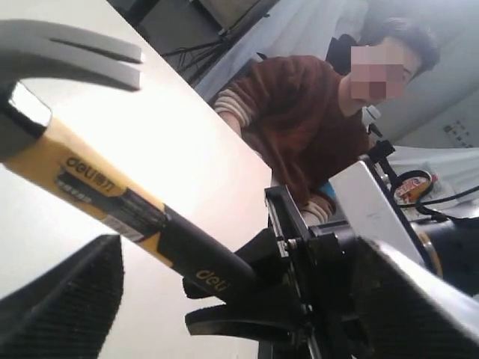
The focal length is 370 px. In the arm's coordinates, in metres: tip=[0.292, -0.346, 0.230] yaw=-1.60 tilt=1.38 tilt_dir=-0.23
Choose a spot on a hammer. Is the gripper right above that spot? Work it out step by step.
Hammer: pixel (98, 188)
Going straight down, the gripper lands: below the image
Gap right in the image ~ -0.039 m
Gap up in the image ~ 0.041 m
Image right, in the arm's axes = (cos(yaw), sin(yaw)) = (cos(-1.60), sin(-1.60)) = (-0.029, -1.000)
Image up, in the arm's axes = (-sin(yaw), cos(yaw)) = (1.000, -0.029)
Move = gap right * image right + gap up * image up = -0.039 * (-0.029, -1.000) + 0.041 * (1.000, -0.029) = (0.042, 0.038) m
Target = tip + move = (0.292, -0.346) + (0.042, 0.038) = (0.334, -0.308) m
Length of the move = sqrt(0.042**2 + 0.038**2) = 0.057 m
Lined up (within 0.02 m)? 0.057 >= 0.02, so no
